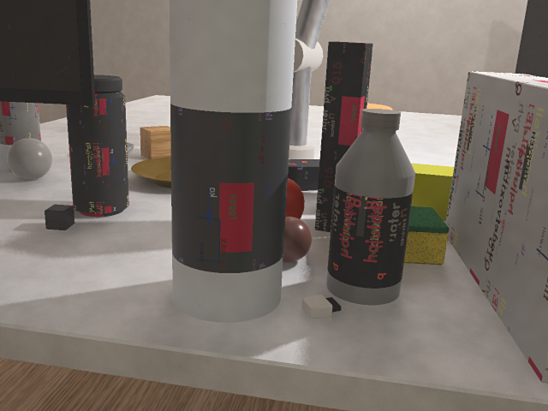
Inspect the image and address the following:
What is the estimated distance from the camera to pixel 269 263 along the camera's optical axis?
0.399 m

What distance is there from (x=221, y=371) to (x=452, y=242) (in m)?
0.316

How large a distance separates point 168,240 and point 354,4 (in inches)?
93.96

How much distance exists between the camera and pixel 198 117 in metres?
0.357

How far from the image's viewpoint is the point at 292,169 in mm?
737

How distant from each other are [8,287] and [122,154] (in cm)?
21.1

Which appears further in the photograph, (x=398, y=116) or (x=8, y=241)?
(x=8, y=241)

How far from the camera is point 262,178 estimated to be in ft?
1.223

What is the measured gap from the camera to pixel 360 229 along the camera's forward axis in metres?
0.418

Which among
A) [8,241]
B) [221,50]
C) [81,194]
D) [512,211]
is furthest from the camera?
[81,194]

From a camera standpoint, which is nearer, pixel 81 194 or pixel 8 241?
pixel 8 241

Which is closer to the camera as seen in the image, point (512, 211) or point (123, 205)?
point (512, 211)

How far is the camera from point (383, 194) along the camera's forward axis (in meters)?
0.407

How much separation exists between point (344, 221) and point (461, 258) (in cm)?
17.6

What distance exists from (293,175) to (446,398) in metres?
0.442

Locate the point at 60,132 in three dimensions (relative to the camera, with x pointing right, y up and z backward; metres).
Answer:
(-0.431, 0.148, -1.083)

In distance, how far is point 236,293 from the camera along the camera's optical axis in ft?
1.286

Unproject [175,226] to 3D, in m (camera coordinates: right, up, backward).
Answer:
(-0.072, -0.015, -0.397)

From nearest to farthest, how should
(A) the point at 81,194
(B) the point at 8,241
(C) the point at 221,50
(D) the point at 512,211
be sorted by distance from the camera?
(C) the point at 221,50, (D) the point at 512,211, (B) the point at 8,241, (A) the point at 81,194

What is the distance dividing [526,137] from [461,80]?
2304mm

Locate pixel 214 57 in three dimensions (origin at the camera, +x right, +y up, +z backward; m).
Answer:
(-0.038, 0.094, -0.342)

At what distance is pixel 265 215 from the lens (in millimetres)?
384

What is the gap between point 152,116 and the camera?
1347 mm
